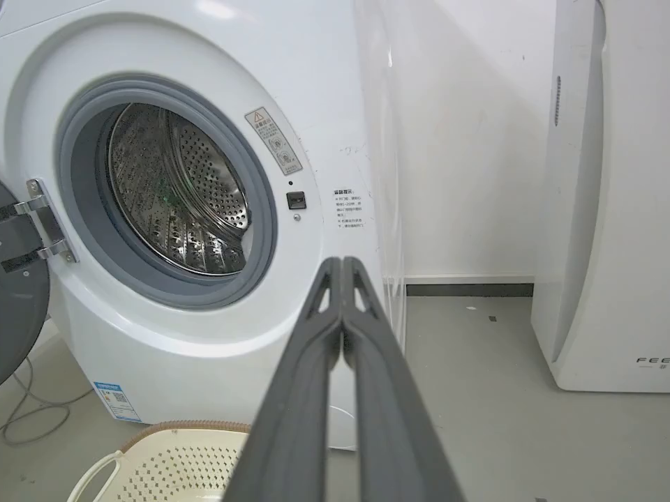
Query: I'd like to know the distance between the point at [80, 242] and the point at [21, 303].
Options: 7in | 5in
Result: 5in
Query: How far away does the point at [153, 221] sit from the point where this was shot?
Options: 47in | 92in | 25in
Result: 25in
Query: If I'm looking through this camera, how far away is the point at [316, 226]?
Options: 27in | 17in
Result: 17in
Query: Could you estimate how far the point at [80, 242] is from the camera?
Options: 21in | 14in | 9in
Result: 21in
